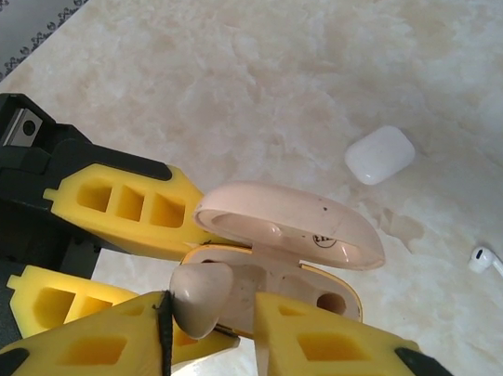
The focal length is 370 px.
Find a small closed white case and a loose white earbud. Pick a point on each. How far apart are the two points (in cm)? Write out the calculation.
Small closed white case: pixel (380, 154), depth ≈ 34.3 cm
Loose white earbud: pixel (488, 261), depth ≈ 30.1 cm
Offset across the image ≈ 11.6 cm
Depth offset = 34.3 - 30.1 = 4.2 cm
Total distance = √(offset across the image² + depth offset²) = √(11.6² + 4.2²) = 12.3 cm
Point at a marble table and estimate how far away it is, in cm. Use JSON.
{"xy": [285, 38], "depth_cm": 43.2}
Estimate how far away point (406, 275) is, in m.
0.323
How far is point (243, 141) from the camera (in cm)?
40.5
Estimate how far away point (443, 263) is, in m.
0.319
